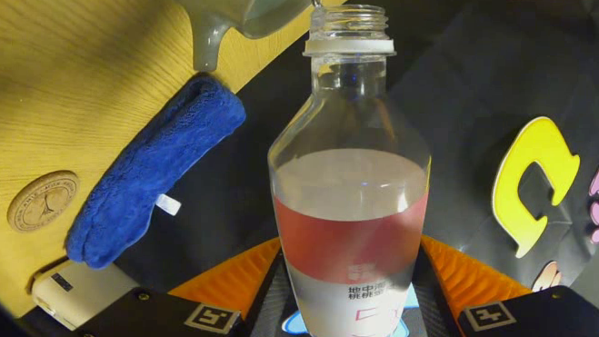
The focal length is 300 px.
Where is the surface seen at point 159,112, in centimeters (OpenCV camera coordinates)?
(-16.0, -6.3, 29.5)

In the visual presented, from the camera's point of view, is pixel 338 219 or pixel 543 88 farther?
pixel 543 88

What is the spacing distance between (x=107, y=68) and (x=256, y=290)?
18.9 centimetres

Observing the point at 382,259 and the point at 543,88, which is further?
the point at 543,88

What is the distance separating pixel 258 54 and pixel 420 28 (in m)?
0.299

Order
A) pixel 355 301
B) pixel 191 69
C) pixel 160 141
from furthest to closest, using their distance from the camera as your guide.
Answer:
1. pixel 160 141
2. pixel 191 69
3. pixel 355 301

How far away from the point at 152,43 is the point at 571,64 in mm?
796

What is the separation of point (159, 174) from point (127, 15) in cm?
27.9

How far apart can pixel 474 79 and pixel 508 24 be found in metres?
0.189

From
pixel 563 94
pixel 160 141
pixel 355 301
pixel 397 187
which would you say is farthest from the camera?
pixel 563 94

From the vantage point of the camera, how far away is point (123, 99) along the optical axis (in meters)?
0.219

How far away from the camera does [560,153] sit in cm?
46.3

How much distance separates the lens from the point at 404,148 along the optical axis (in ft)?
0.309

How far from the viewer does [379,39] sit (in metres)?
0.086

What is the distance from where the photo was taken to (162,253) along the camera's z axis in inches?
18.27

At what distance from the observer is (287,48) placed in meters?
0.435

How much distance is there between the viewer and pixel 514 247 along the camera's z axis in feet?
1.662

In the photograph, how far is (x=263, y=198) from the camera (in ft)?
1.488

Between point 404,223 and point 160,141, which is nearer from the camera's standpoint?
point 404,223

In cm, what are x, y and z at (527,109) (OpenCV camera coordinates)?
(46.8, -11.7, 45.0)

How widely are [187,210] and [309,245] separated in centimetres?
39.8

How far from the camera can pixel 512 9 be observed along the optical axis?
392mm

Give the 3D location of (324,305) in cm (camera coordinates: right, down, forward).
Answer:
(0.8, 7.4, 12.2)
